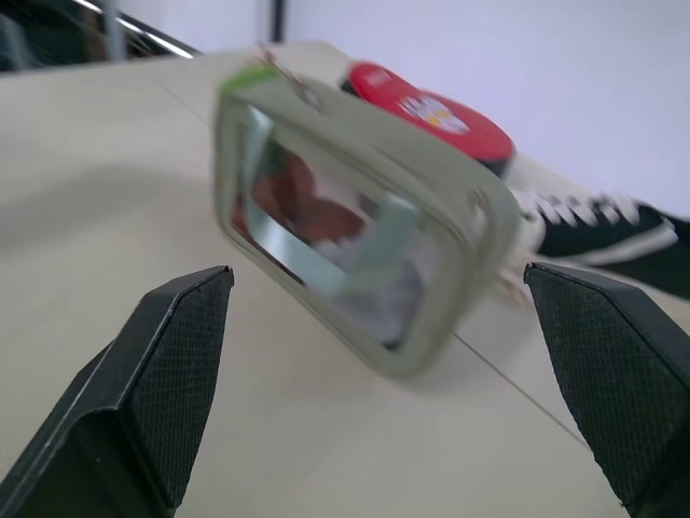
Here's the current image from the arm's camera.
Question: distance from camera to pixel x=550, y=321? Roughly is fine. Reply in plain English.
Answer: 9 centimeters from the camera.

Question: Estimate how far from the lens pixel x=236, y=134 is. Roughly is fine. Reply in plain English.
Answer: I'd say 34 centimeters.

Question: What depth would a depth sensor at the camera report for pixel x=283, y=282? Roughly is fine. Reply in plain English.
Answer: It's 39 centimeters away.

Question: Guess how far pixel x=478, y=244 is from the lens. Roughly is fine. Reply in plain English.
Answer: Around 25 centimeters.

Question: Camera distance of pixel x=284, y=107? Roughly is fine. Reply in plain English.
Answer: Roughly 32 centimeters.

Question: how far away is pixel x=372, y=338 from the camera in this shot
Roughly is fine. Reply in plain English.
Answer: Somewhere near 32 centimeters.

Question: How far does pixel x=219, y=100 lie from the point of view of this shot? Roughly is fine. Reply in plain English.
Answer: 33 centimeters from the camera.

